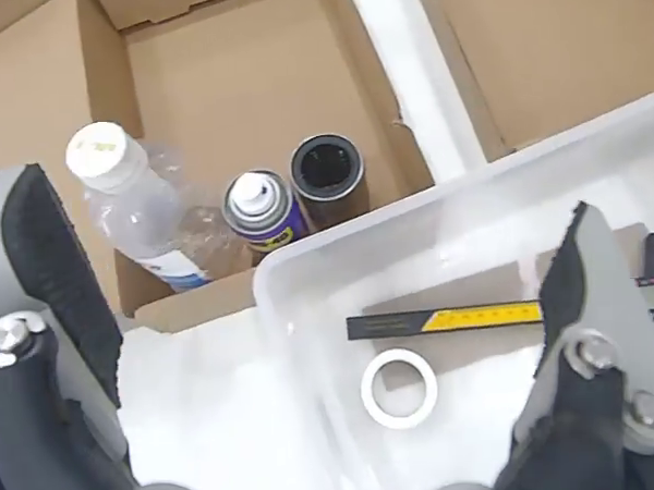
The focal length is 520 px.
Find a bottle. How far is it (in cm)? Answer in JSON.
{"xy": [143, 205], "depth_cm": 26.6}
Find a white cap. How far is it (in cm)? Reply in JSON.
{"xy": [104, 157], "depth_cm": 24.0}
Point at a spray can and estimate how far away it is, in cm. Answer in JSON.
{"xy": [264, 212], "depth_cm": 30.8}
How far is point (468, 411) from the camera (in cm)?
34.3
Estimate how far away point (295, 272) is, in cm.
32.5
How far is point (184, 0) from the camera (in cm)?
49.6
